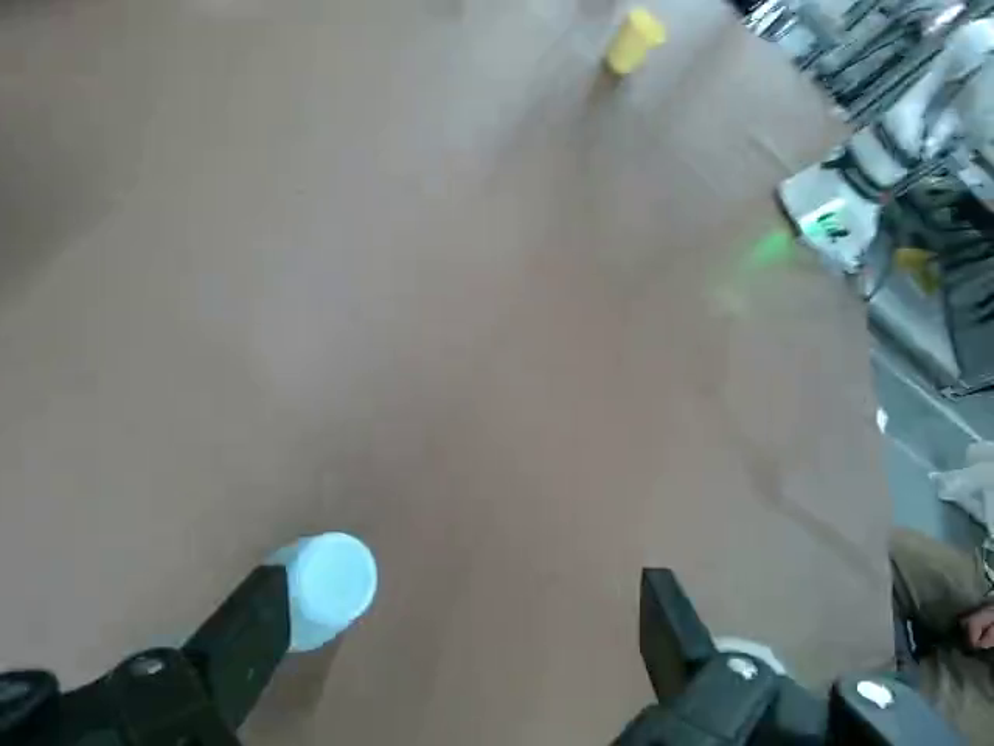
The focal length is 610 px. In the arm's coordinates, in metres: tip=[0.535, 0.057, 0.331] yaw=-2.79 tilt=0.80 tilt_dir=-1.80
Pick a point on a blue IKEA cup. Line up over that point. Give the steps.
Blue IKEA cup: at (317, 588)
Spot straight below the gripper: (258, 663)
Offset right in the image ≈ 0.015 m
Offset up in the image ≈ 0.038 m
Image right, in the arm's axes = (cos(yaw), sin(yaw)) = (cos(-2.79), sin(-2.79)) = (-0.939, -0.344)
Image up, in the arm's axes = (-sin(yaw), cos(yaw)) = (0.344, -0.939)
Move = offset right × image right + offset up × image up = 0.015 × (-0.939, -0.344) + 0.038 × (0.344, -0.939) = (-0.001, -0.041) m
Target = tip + move = (0.535, 0.057) + (-0.001, -0.041) = (0.534, 0.016) m
Length of the move = √((-0.001)² + (-0.041)²) = 0.041 m
Lined up before the move (within 0.02 m)? 0.041 ≥ 0.02, so no
